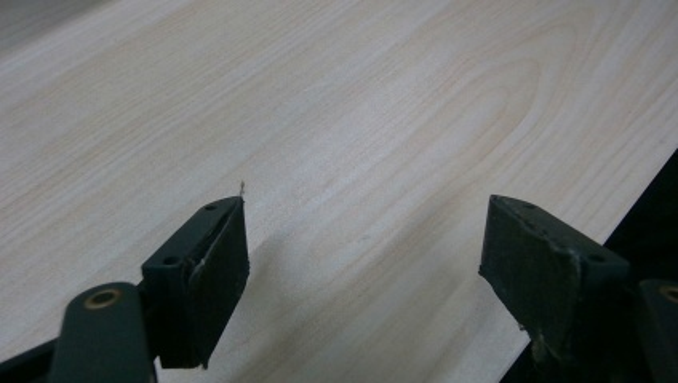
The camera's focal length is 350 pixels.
Prompt: Please compute the straight-line distance between the point at [408, 110] and the point at [282, 229].
1. 0.128 meters
2. 0.241 meters
3. 0.036 meters
4. 0.068 meters
Response: 4

Prompt: Work out which of the point at [43, 300] and the point at [91, 80] is closer to the camera.
1. the point at [43, 300]
2. the point at [91, 80]
Response: 1

Prompt: Depth of the point at [472, 236] from the viewer?
1. 0.120 meters
2. 0.074 meters
3. 0.046 meters
4. 0.028 meters
Response: 1

